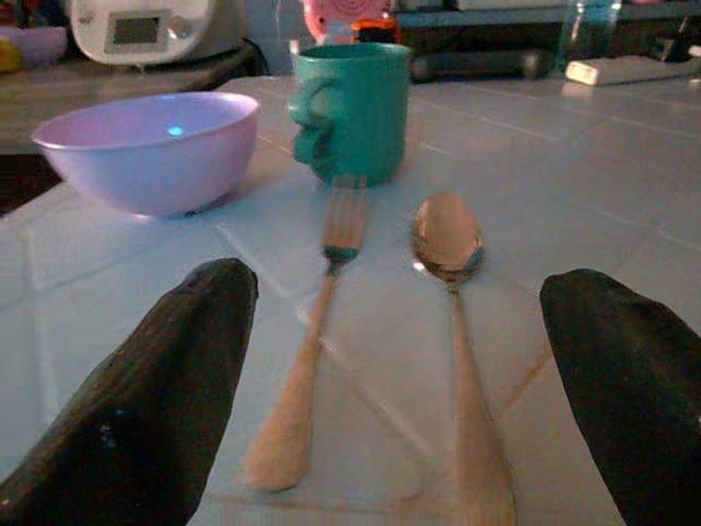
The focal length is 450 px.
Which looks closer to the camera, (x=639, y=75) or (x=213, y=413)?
(x=213, y=413)

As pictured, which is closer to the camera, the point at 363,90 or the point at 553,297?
the point at 553,297

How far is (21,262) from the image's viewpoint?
0.265 metres

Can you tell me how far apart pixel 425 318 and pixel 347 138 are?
14.6 cm

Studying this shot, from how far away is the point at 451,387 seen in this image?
16.5cm

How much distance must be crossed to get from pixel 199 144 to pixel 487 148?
0.254 m

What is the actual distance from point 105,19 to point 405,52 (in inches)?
30.02

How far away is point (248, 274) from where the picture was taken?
0.096 m

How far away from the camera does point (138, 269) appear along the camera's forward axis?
0.251m

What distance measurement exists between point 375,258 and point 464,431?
11.4 centimetres

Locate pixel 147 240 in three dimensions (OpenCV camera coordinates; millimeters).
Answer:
(-128, -11, 279)

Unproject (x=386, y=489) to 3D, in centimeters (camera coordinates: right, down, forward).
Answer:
(1.1, 7.0, 13.4)

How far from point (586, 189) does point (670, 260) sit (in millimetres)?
92

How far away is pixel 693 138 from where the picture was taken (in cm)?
39.2

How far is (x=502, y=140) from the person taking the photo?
0.410m

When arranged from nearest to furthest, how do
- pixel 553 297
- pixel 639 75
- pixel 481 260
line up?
pixel 553 297
pixel 481 260
pixel 639 75

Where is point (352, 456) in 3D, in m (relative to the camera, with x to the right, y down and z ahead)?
(0.001, 0.064, 0.144)

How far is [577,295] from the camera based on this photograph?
0.287ft

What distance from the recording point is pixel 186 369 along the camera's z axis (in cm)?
6.6

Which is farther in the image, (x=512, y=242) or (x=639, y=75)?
(x=639, y=75)

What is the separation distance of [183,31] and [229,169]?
0.656 meters

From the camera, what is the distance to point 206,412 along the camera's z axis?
0.073m

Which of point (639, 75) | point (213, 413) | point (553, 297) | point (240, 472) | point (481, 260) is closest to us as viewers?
point (213, 413)
